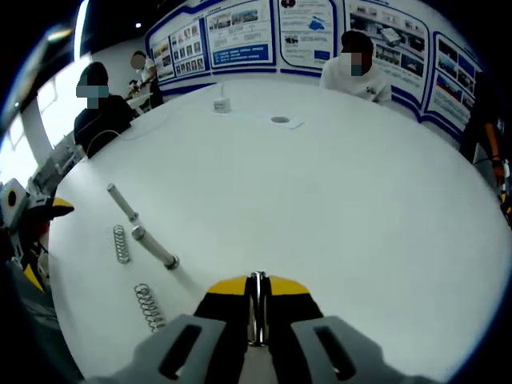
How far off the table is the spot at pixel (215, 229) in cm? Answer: Around 0.0 cm.
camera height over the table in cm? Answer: Around 14.3 cm.
